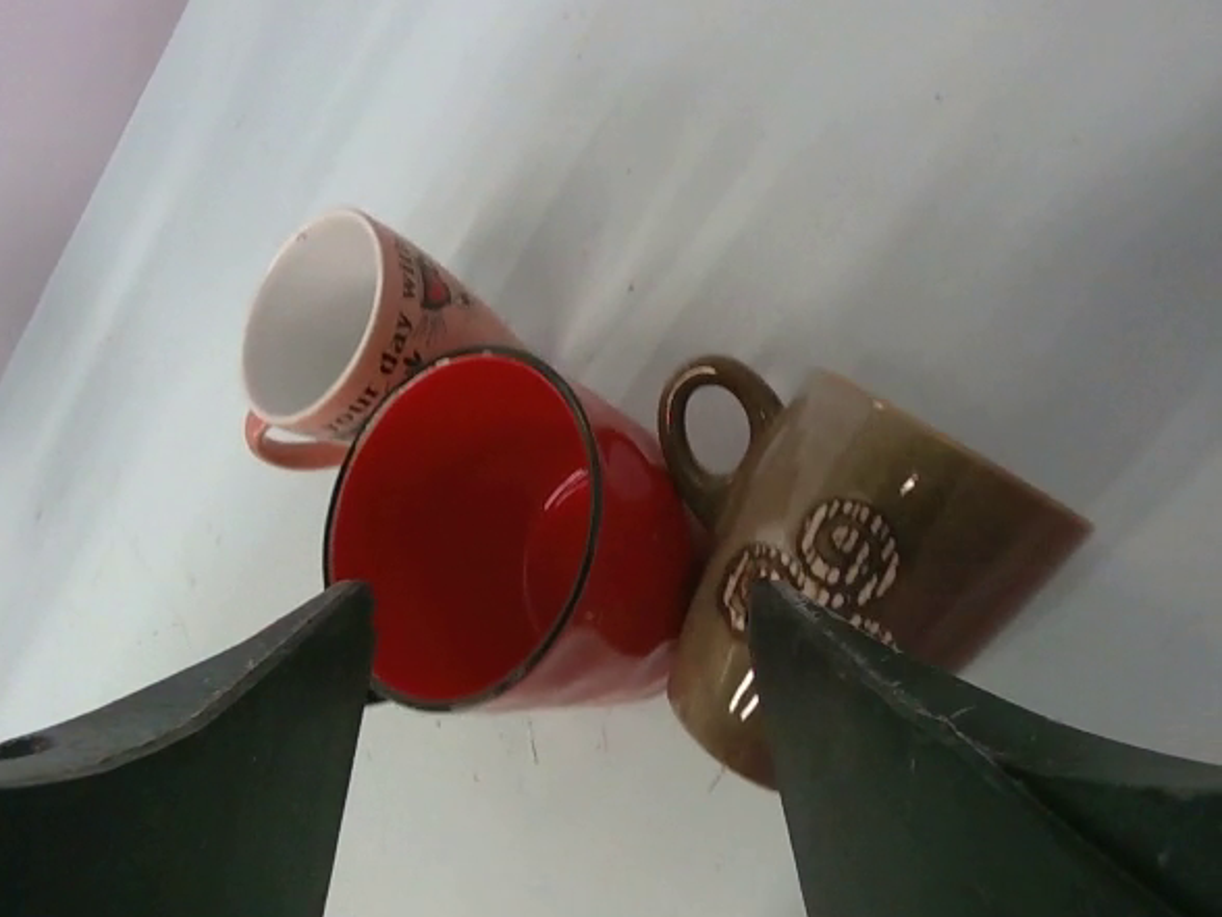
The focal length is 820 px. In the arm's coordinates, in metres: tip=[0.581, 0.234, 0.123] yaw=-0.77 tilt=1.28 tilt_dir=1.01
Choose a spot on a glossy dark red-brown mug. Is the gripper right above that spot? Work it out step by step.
Glossy dark red-brown mug: pixel (518, 529)
Where the gripper would land: (685, 633)
Error right in the image ≈ -0.075 m
Error up in the image ≈ 0.047 m
Image right, in the arm's axes = (cos(yaw), sin(yaw)) = (cos(-0.77), sin(-0.77)) = (0.718, -0.696)
Image up, in the arm's axes = (-sin(yaw), cos(yaw)) = (0.696, 0.718)
Move = error right × image right + error up × image up = -0.075 × (0.718, -0.696) + 0.047 × (0.696, 0.718) = (-0.021, 0.086) m
New position = tip + move = (0.581, 0.234) + (-0.021, 0.086) = (0.560, 0.320) m
Length of the move = √((-0.021)² + 0.086²) = 0.089 m
Lined up (within 0.02 m)? 0.089 ≥ 0.02, so no
